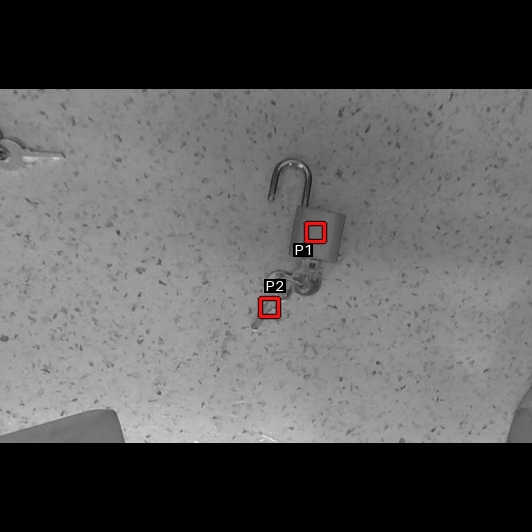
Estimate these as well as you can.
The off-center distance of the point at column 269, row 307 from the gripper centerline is 2.2 centimetres left.
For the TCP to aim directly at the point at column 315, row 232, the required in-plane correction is 0.1 centimetres right and 0.6 centimetres up.
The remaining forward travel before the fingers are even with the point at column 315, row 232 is 11.8 centimetres.
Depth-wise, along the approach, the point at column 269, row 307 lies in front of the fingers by 10.9 centimetres.
